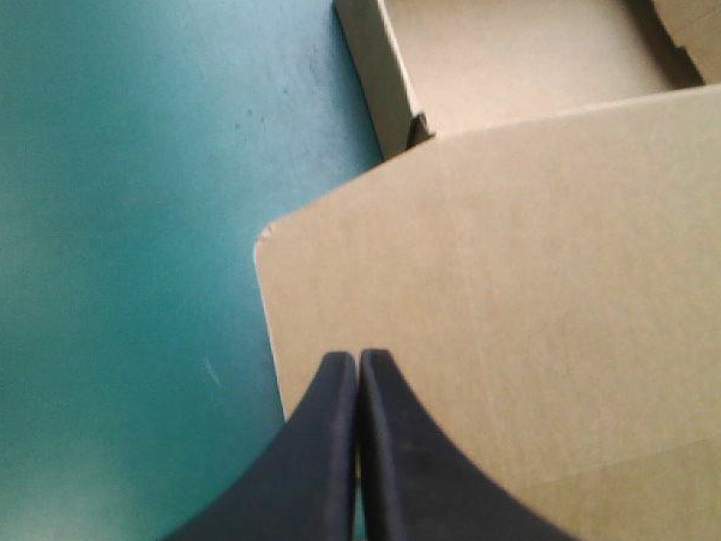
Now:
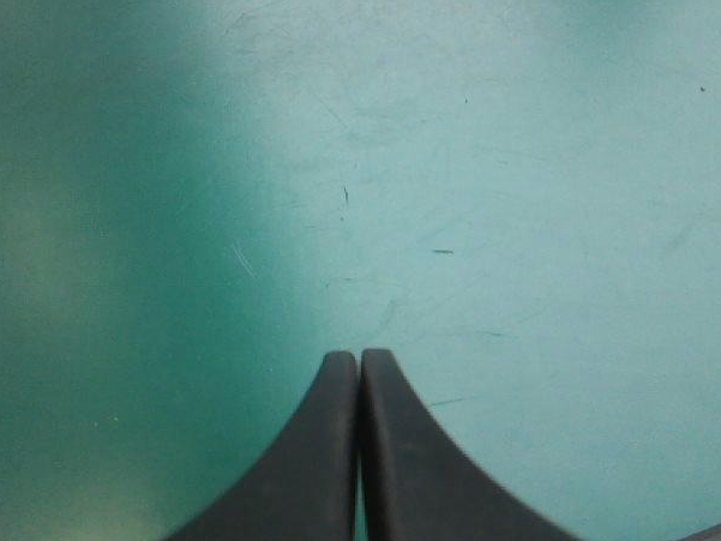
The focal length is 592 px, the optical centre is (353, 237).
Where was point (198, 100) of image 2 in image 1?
[176, 232]
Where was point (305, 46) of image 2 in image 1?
[262, 185]
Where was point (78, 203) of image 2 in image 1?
[80, 321]
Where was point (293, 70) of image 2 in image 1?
[252, 206]
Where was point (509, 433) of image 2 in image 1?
hidden
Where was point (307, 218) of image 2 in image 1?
[260, 333]
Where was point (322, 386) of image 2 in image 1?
on the gripper
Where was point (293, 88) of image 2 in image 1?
[252, 222]
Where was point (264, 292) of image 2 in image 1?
[226, 393]
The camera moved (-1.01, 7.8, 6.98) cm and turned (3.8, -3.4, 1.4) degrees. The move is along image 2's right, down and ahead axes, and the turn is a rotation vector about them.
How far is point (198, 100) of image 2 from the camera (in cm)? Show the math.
In image 1: (176, 232)
Lens distortion: small
Without the rotation = (176, 232) rotated by (-3.8, 3.4, -1.4) degrees = (214, 275)
Shift in y = 275 − 100 = 175 px
Pixels from centre = 275 − 237 = 38 px
Depth = (focal length × move down − pixels from centre × move ahead) ÷ shift = (592 × 7.8 − 38 × 6.98) ÷ 175 = (4617.6 − 265.24) ÷ 175 = 4352.36 ÷ 175 = 24.9 cm
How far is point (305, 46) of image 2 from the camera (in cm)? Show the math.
In image 1: (262, 185)
Lens distortion: small
Without the rotation = (262, 185) rotated by (-3.8, 3.4, -1.4) degrees = (297, 226)
Shift in y = 226 − 46 = 180 px
Pixels from centre = 226 − 237 = -11 px
Depth = (focal length × move down − pixels from centre × move ahead) ÷ shift = (592 × 7.8 − (-11) × 6.98) ÷ 180 = (4617.6 − (-76.78)) ÷ 180 = 4694.38 ÷ 180 = 26.1 cm
